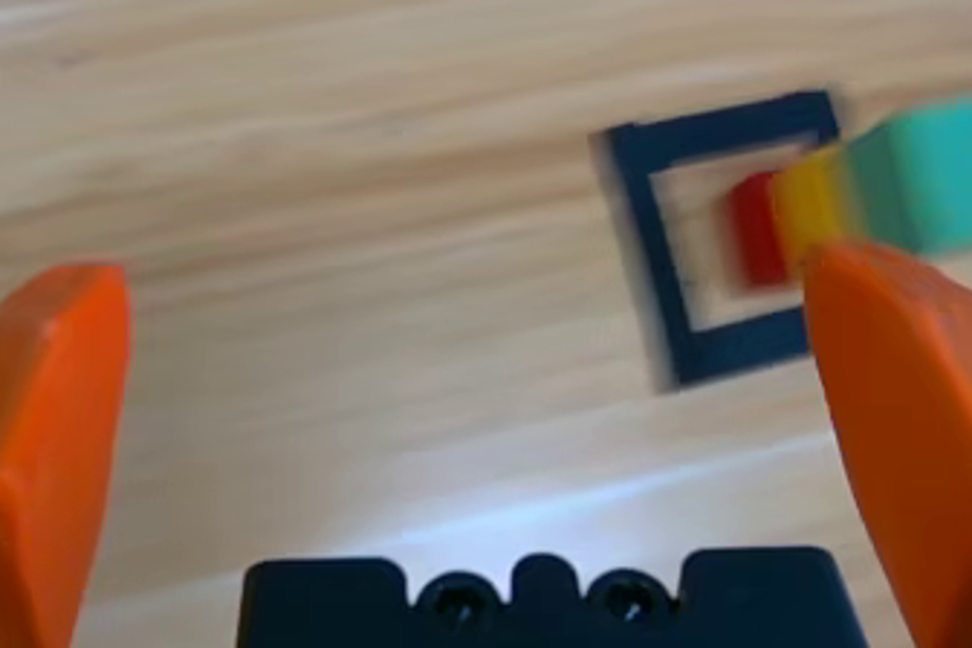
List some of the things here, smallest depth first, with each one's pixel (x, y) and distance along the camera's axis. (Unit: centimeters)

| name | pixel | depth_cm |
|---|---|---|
| yellow block | [811, 203] | 37.6 |
| red block | [759, 250] | 41.9 |

